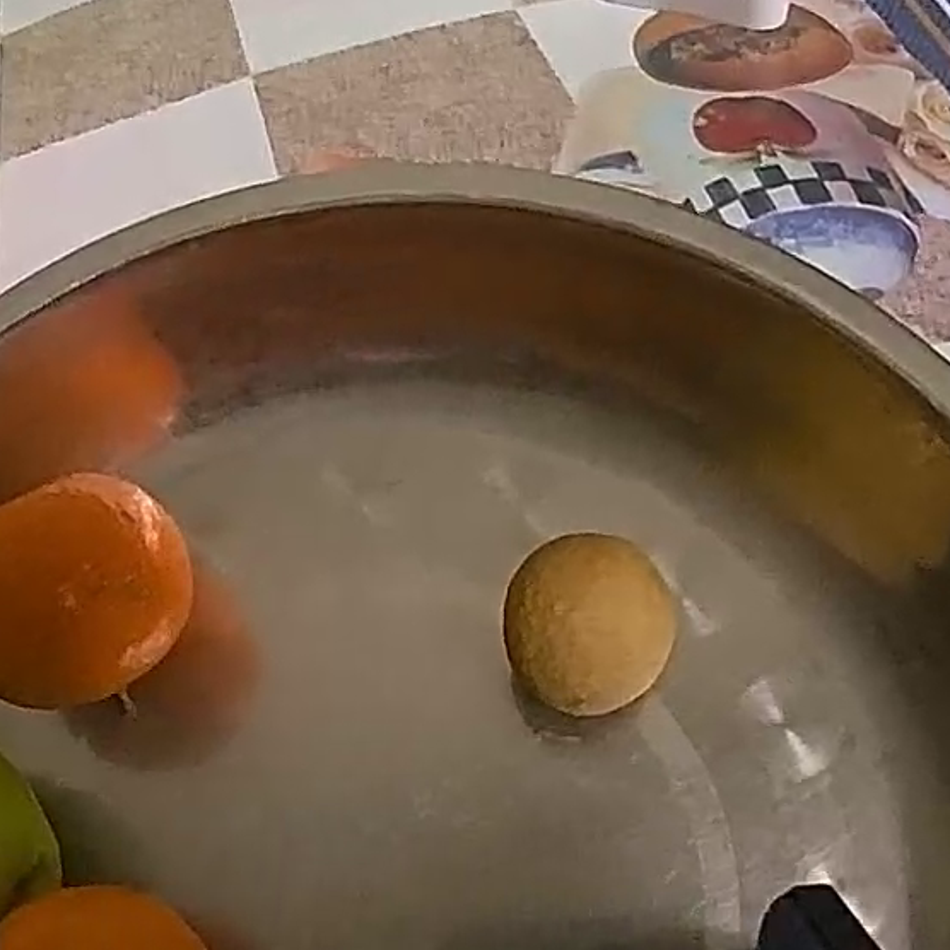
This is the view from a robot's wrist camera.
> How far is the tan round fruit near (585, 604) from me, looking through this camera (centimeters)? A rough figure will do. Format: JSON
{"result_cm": 14}
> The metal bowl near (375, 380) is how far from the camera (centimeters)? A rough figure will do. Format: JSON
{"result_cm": 18}
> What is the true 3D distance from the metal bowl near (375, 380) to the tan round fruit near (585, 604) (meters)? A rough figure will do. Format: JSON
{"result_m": 0.06}
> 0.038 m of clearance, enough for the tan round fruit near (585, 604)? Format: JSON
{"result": true}
